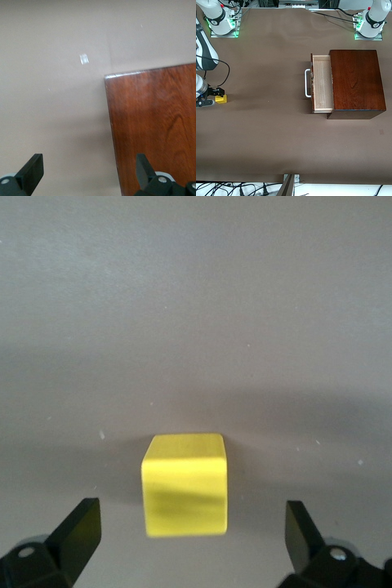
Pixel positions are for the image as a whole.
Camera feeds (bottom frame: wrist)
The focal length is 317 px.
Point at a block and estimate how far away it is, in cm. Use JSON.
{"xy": [184, 483], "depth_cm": 18.2}
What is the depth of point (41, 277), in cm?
20.5
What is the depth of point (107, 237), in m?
0.201
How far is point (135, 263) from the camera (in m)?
0.204
